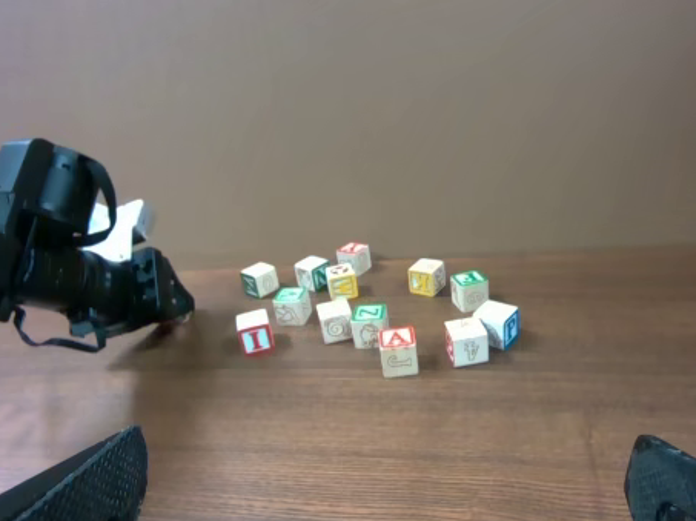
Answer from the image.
In this image, the depth of the plain whitish cube at pixel <469, 348> is roughly 42 cm.
Only counting the approach direction, the stray cube at pixel <500, 315> is forward of the fingertip plane by 31 cm.
Measured against the claw, the stray cube at pixel <500, 315> lies right.
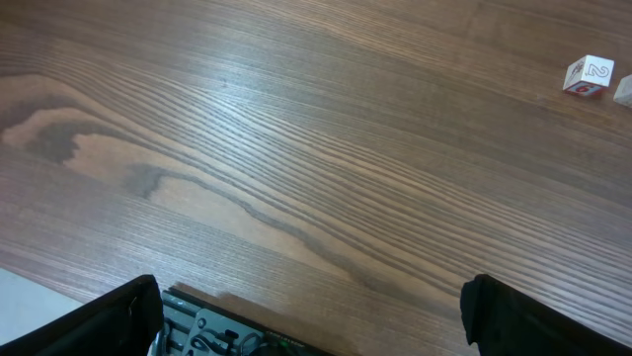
In this image, the depth of the stray cube at pixel <589, 73> is roughly 34 cm.
Measured against the claw, the stray cube at pixel <589, 73> lies right.
